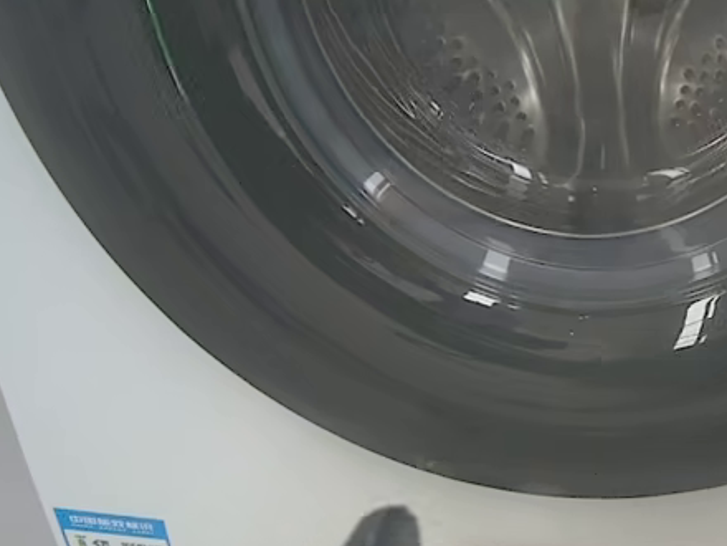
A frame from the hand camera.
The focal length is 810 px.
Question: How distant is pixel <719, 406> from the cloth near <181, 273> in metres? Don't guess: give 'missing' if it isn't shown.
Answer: missing

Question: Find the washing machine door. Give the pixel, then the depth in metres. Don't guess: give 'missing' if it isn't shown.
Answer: <204, 298>, 0.420 meters

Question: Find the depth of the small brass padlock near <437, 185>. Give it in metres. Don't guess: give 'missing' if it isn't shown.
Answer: missing

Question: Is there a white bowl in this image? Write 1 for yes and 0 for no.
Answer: 0

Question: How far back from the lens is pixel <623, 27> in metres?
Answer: It's about 0.397 meters away.

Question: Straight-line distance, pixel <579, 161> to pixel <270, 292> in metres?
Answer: Looks like 0.168 meters.

